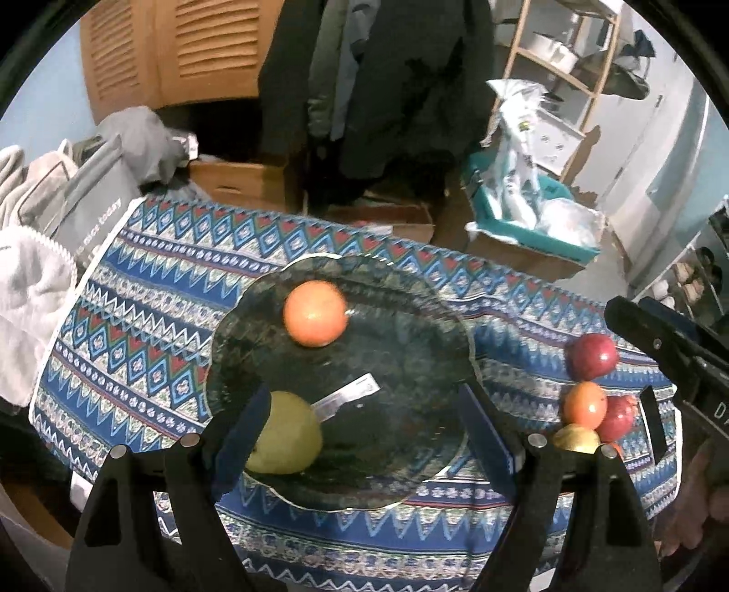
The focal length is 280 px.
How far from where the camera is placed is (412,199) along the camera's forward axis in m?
0.79

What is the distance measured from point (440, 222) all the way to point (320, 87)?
1.468 ft

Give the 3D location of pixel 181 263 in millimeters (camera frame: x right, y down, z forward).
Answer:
(-235, -56, 306)

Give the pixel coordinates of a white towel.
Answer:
(32, 292)

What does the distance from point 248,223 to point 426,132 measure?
0.43m

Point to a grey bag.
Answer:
(91,214)

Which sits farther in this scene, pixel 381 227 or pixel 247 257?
pixel 381 227

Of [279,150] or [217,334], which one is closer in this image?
[217,334]

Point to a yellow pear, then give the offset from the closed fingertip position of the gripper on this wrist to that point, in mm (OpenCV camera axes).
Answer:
(577, 440), offset (222, 103, 70)

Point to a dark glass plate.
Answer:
(410, 364)

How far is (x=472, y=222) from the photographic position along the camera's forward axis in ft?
1.72

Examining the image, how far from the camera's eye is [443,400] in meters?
0.26

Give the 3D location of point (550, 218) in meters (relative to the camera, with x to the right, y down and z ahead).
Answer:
(0.426, -0.201, 0.508)

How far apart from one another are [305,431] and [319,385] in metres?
0.07

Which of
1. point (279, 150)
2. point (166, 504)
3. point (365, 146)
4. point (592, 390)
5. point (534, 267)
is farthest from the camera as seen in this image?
point (534, 267)

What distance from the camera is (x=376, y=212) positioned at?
72.6 cm

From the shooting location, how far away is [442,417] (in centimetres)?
25.2

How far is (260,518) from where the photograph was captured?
179mm

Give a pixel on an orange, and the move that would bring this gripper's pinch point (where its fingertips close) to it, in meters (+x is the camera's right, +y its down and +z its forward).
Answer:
(315, 313), offset (-0.042, -0.028, 0.123)

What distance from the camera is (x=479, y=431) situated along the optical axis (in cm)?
8.4

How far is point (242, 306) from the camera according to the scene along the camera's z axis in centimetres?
25.3

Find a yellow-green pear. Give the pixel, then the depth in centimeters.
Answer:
(292, 435), 18.6 centimeters

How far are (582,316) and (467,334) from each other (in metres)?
0.27
